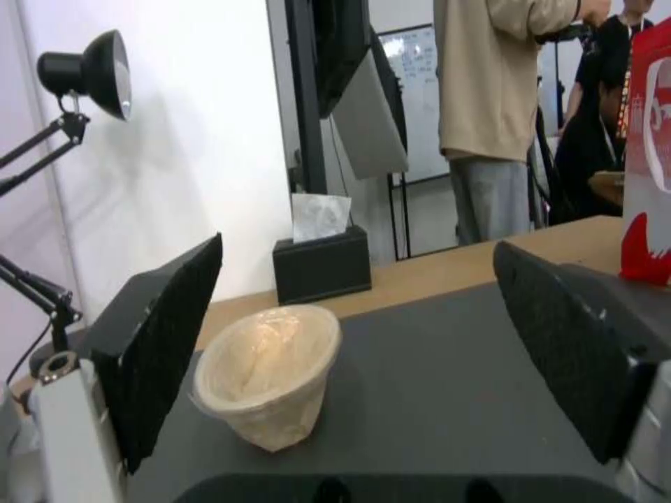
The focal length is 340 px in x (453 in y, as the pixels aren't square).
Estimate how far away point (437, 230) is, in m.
2.98
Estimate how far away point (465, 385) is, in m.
0.39
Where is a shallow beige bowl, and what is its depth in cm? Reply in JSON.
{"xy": [259, 379], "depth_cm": 40.1}
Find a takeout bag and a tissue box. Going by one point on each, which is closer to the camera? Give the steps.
Takeout bag: at (646, 243), depth ≈ 50.0 cm
Tissue box: at (318, 270), depth ≈ 70.5 cm
Depths: 50.0 < 70.5
Closer to the camera: takeout bag
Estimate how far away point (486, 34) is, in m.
1.18
